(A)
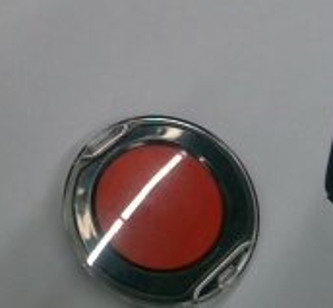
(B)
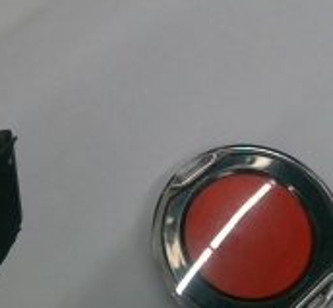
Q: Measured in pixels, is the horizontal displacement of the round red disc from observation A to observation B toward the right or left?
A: Right.
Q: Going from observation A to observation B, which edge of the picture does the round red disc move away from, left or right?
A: Left.
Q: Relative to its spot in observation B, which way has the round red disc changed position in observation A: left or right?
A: Left.
